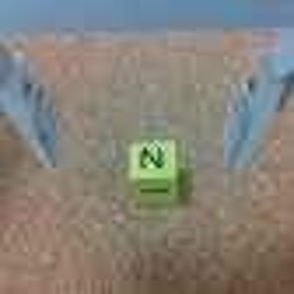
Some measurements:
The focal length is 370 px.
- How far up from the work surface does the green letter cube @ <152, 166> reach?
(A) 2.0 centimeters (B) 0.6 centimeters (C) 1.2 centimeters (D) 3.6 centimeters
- D
